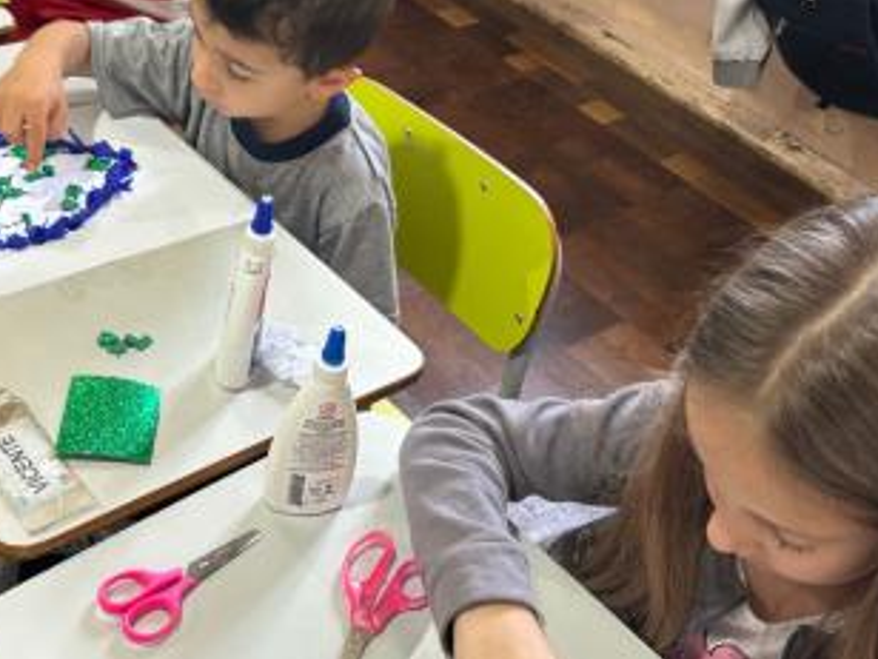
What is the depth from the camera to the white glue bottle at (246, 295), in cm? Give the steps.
Opposite edges: (265, 197), (231, 393)
Physical size across the view ~ 16.1 cm
Size in the image = sqrt((265 - 231)**2 + (393 - 197)**2) = 199 px
Focal length ~ 1320 px
Distance from the camera = focal length * physical size / size in the image = 1320 * 16.1 / 199 = 106.8 cm
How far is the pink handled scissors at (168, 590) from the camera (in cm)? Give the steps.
Opposite edges: (96, 594), (255, 541)
Physical size across the view ~ 11.7 cm
Size in the image = sqrt((255 - 96)**2 + (594 - 541)**2) = 168 px
Distance from the camera = focal length * physical size / size in the image = 1320 * 11.7 / 168 = 91.9 cm
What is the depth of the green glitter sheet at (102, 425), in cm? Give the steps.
Opposite edges: (59, 420), (160, 420)
Physical size across the view ~ 8.0 cm
Size in the image = 160 - 59 = 101 px
Distance from the camera = focal length * physical size / size in the image = 1320 * 8.0 / 101 = 104.6 cm
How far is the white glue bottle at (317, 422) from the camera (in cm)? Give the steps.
Opposite edges: (333, 326), (307, 517)
Physical size across the view ~ 14.4 cm
Size in the image = sqrt((333 - 307)**2 + (517 - 326)**2) = 193 px
Distance from the camera = focal length * physical size / size in the image = 1320 * 14.4 / 193 = 98.5 cm
